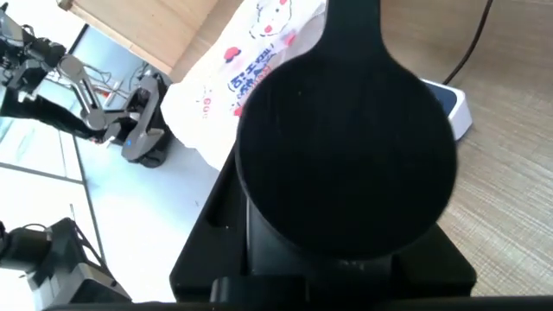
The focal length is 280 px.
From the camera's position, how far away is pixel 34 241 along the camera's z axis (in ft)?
1.846

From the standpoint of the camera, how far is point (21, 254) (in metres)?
0.540

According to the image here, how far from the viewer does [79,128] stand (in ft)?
7.730

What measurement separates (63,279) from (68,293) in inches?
1.60

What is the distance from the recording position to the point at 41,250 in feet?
1.864

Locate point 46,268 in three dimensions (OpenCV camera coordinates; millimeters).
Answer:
(-452, 228, 558)

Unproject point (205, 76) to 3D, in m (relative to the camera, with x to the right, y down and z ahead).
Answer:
(-0.105, -0.119, 0.431)

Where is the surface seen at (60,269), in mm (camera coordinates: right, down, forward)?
(-415, 226, 544)

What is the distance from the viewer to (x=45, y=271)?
1.816 feet

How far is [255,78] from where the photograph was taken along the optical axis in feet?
1.566

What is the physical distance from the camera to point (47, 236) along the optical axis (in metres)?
0.593

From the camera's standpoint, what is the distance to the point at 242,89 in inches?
18.81

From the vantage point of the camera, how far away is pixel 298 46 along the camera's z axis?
465 millimetres
